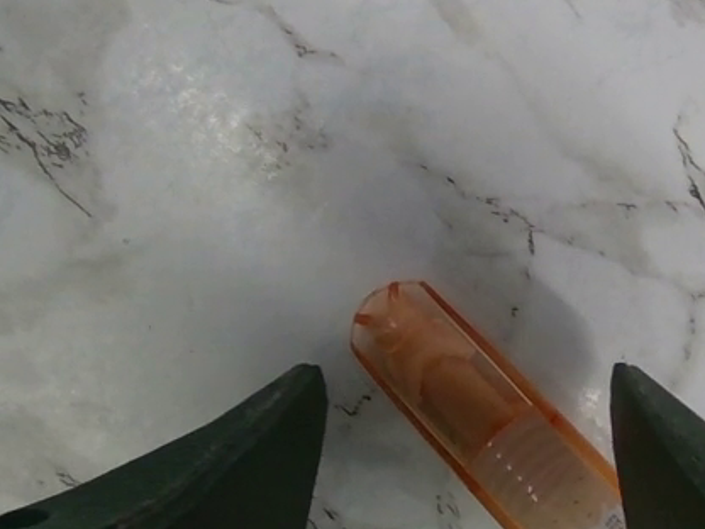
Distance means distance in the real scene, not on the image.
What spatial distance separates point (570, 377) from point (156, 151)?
9.7 cm

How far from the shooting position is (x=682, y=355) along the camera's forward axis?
155mm

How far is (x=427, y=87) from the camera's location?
0.150m

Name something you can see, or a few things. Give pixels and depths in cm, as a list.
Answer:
- translucent orange tube (488, 439): 14.5 cm

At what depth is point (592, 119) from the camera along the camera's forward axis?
149mm

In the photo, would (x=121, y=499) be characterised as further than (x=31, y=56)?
No

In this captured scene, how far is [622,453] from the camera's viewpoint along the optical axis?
0.418ft

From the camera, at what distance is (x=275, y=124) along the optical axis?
0.497 feet

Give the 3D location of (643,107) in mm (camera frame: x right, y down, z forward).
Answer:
(62, -34, 149)

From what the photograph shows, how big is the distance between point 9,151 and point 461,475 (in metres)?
0.109

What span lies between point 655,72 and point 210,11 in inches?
3.55

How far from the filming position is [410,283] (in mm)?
152

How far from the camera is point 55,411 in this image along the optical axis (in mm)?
159

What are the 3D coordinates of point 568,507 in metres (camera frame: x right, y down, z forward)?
(0.045, 0.051, 0.146)

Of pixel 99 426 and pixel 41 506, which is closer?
pixel 41 506

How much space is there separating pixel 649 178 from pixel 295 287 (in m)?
0.079

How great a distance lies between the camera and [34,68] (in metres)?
0.151
